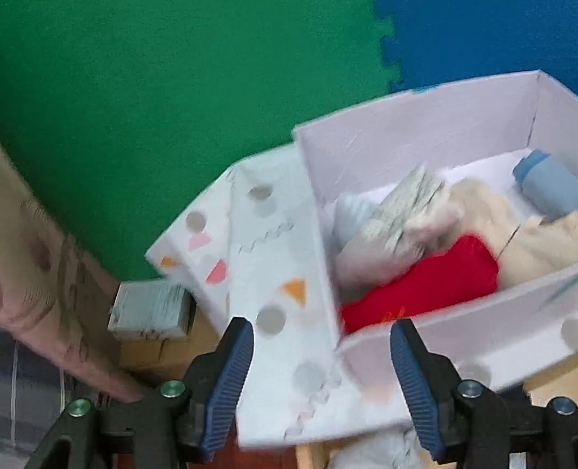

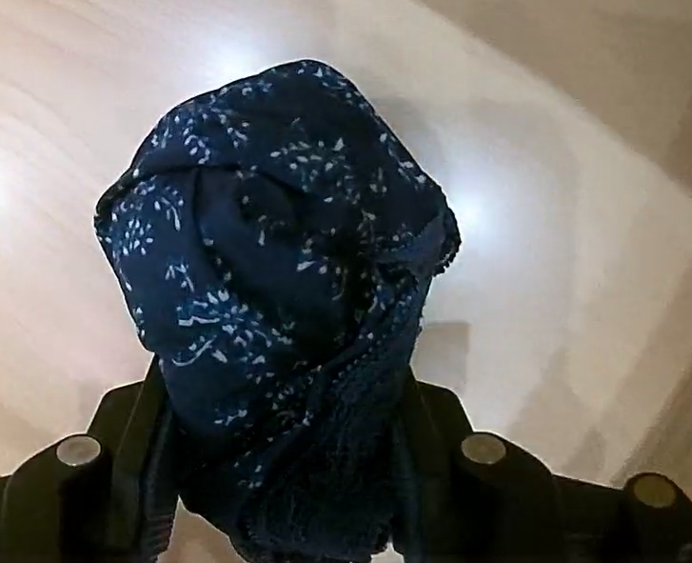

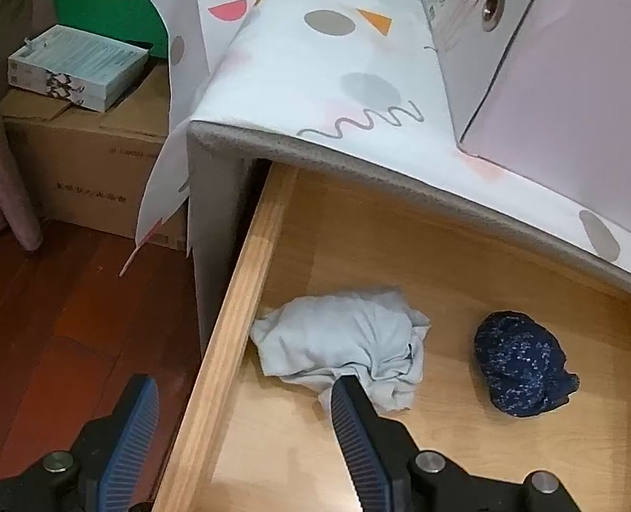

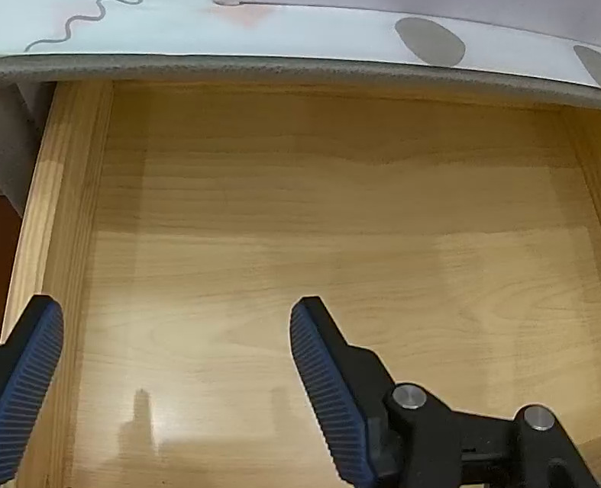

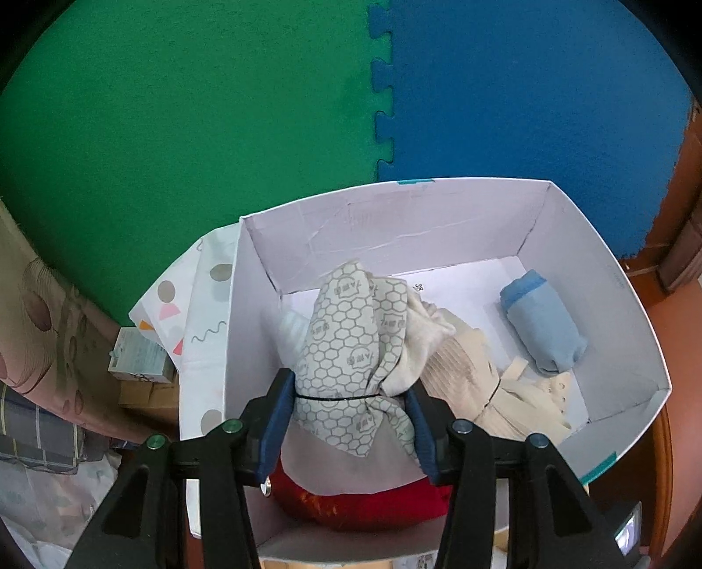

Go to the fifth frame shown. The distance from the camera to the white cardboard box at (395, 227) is 226 mm.
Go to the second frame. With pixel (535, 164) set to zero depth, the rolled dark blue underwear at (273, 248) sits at -48 mm.
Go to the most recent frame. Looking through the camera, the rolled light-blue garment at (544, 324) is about 184 mm away.
